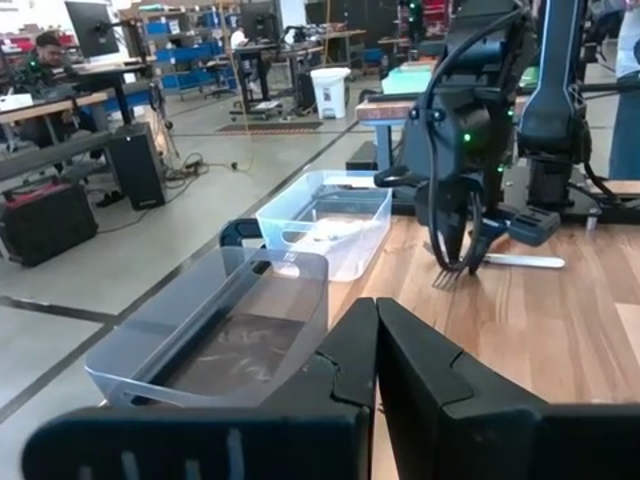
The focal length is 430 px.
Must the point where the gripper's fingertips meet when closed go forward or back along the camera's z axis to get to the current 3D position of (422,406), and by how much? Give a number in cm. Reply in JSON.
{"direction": "back", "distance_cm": 4.2}

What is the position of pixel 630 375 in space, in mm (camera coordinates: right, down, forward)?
(262, 115, 351)

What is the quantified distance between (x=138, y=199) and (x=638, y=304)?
3.57 metres

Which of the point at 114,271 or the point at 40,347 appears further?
the point at 114,271

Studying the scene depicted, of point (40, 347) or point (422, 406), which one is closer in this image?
point (422, 406)

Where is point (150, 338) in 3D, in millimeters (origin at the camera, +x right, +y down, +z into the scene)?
(-154, 89, 397)

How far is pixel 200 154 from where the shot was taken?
4.76 meters

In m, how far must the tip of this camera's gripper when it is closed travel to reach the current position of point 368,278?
0.44

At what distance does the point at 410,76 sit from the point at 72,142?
263.9 cm

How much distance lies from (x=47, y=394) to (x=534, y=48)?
1.92 metres

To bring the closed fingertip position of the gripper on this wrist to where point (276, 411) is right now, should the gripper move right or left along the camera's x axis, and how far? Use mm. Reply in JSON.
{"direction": "left", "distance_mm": 18}

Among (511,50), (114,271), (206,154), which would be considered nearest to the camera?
(511,50)

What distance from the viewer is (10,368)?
5.970 feet

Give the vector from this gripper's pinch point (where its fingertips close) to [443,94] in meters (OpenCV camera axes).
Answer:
(0.093, -0.148, 0.265)

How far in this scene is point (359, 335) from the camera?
8.1 cm

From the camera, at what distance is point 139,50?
4389 mm

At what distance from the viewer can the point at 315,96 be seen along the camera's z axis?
5.28 metres

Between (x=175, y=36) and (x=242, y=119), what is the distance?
1.19m

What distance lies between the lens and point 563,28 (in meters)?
0.52

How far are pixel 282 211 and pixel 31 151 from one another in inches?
129.50

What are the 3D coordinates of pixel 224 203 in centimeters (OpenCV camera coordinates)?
(-73.2, -28.2, 337.3)

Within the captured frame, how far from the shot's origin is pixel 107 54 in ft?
12.22

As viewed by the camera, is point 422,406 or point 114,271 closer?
point 422,406

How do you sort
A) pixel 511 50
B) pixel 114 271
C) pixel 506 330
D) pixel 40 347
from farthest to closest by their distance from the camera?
1. pixel 114 271
2. pixel 40 347
3. pixel 506 330
4. pixel 511 50

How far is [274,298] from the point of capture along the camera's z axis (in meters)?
0.52

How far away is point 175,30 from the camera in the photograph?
203.12 inches

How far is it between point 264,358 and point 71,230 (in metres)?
2.94
